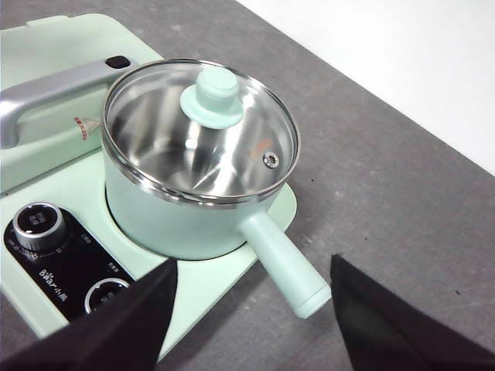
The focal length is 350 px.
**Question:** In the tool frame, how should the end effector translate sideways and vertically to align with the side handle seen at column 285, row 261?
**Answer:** Shift 2.2 cm to the right and 7.1 cm down.

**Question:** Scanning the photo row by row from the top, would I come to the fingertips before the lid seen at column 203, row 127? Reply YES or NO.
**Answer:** NO.

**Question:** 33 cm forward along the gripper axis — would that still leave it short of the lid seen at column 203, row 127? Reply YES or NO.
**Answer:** NO

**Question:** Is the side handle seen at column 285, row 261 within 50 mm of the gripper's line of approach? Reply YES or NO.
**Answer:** NO

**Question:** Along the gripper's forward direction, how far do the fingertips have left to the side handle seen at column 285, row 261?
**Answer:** Close to 11.0 cm.

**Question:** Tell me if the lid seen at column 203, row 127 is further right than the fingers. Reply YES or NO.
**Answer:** NO

